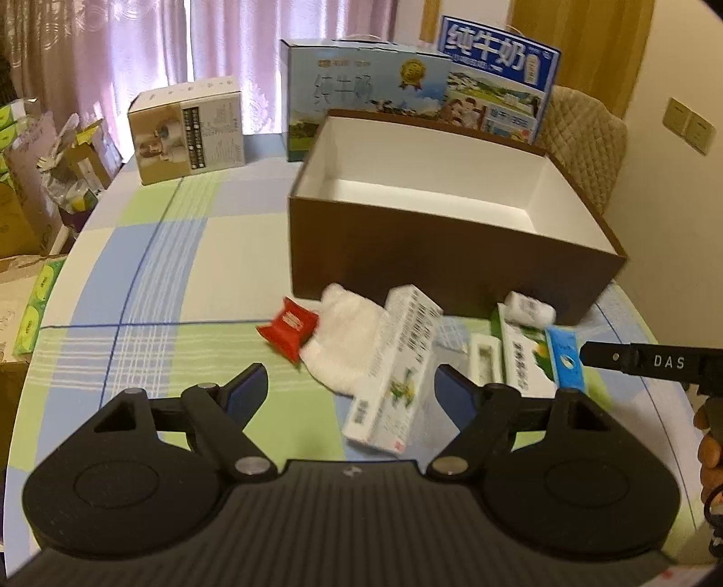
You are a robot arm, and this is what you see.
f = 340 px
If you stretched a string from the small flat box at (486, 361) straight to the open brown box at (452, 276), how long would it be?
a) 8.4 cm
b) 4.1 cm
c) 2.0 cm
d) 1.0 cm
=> a
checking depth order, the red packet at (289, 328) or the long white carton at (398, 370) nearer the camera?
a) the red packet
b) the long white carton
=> b
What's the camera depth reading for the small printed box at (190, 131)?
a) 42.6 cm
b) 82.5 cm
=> a
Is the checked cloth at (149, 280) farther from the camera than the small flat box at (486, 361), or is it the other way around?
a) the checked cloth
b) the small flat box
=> a
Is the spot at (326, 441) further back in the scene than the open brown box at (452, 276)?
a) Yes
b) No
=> b
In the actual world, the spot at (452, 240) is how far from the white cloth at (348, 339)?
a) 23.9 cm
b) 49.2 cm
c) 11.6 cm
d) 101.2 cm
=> c
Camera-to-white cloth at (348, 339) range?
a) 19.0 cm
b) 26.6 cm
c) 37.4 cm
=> b
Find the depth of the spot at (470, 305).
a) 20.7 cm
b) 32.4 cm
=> b
